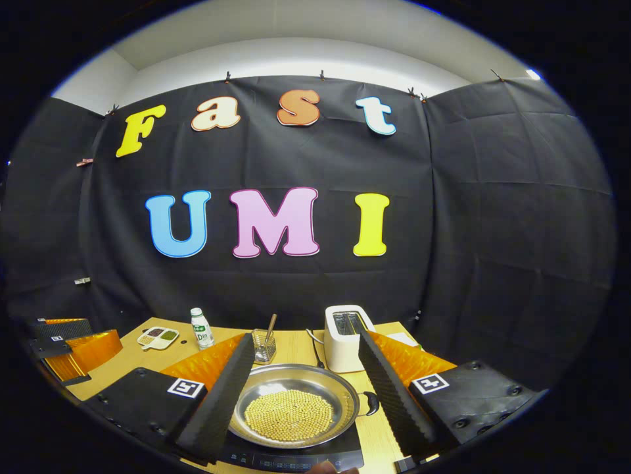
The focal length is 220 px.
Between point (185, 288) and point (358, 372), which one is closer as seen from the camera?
point (358, 372)

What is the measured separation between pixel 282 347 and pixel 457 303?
0.822m

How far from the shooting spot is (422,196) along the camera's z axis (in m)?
0.947

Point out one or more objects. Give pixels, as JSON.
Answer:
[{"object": "black induction cooktop", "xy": [293, 453]}]

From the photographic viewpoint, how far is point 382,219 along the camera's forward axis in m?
0.943

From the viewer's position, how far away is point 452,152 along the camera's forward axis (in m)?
0.817

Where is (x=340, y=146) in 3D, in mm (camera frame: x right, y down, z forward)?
(124, -482, 905)

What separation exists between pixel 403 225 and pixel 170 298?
3.950 ft

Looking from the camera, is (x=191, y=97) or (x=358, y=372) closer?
(x=358, y=372)

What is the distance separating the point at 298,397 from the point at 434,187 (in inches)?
45.91

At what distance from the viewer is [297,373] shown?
1.276 ft

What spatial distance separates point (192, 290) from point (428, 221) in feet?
4.007

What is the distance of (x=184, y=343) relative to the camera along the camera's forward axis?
0.600 m

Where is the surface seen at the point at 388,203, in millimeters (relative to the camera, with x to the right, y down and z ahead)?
(345, -177, 938)

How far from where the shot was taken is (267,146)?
878 mm

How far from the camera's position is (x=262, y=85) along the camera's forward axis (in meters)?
0.852

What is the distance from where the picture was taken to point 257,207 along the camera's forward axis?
0.890 metres
